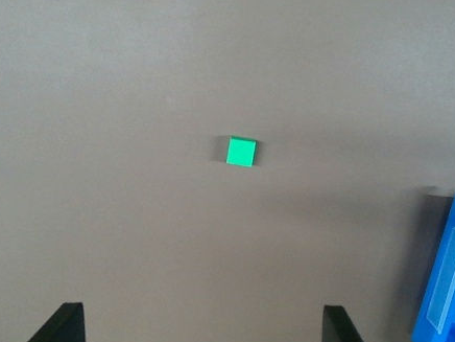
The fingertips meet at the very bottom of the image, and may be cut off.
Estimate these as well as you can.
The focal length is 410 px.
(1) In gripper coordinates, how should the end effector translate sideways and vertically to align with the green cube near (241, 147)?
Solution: 2.6 cm right / 6.9 cm up
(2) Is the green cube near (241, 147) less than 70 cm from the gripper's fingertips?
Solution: yep
